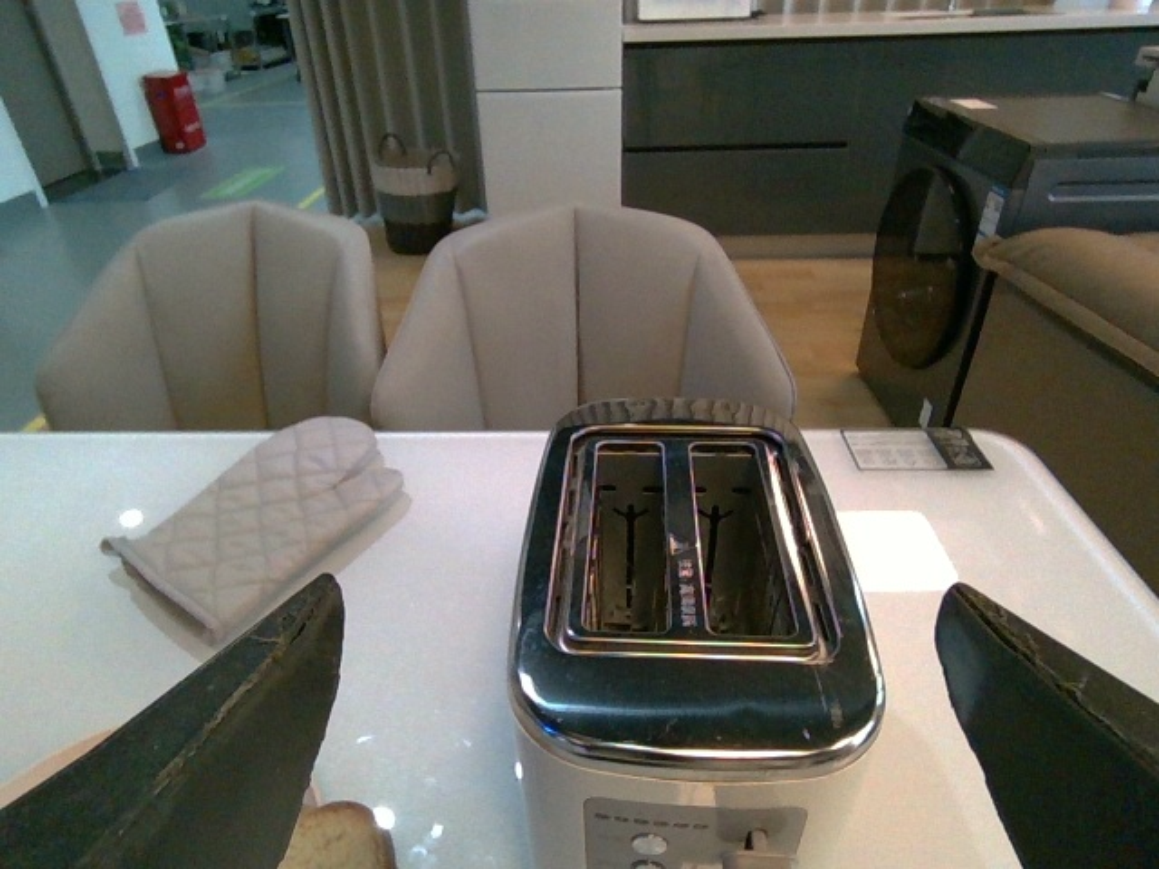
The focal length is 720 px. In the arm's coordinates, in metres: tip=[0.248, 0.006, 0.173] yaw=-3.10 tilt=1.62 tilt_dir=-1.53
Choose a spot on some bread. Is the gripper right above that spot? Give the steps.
Bread: at (337, 835)
Spot straight below the gripper: below the image
Gap right in the image ≈ -0.140 m
Gap up in the image ≈ 0.155 m
Image right, in the arm's axes = (cos(yaw), sin(yaw)) = (cos(-3.10), sin(-3.10)) = (-0.999, -0.042)
Image up, in the arm's axes = (-sin(yaw), cos(yaw)) = (0.042, -0.999)
Move = gap right × image right + gap up × image up = -0.140 × (-0.999, -0.042) + 0.155 × (0.042, -0.999) = (0.146, -0.149) m
Target = tip + move = (0.248, 0.006) + (0.146, -0.149) = (0.394, -0.143) m
Distance to move = √(0.146² + (-0.149)²) = 0.209 m
Lined up (within 0.02 m)? 0.209 ≥ 0.02, so no
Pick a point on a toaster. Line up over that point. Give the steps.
Toaster: at (698, 598)
Spot straight below the gripper: below the image
Gap right in the image ≈ 0.040 m
Gap up in the image ≈ 0.172 m
Image right, in the arm's axes = (cos(yaw), sin(yaw)) = (cos(-3.10), sin(-3.10)) = (-0.999, -0.042)
Image up, in the arm's axes = (-sin(yaw), cos(yaw)) = (0.042, -0.999)
Move = gap right × image right + gap up × image up = 0.040 × (-0.999, -0.042) + 0.172 × (0.042, -0.999) = (-0.033, -0.174) m
Target = tip + move = (0.248, 0.006) + (-0.033, -0.174) = (0.215, -0.168) m
Distance to move = √((-0.033)² + (-0.174)²) = 0.177 m
Lined up before the move (within 0.02 m)? 0.177 ≥ 0.02, so no
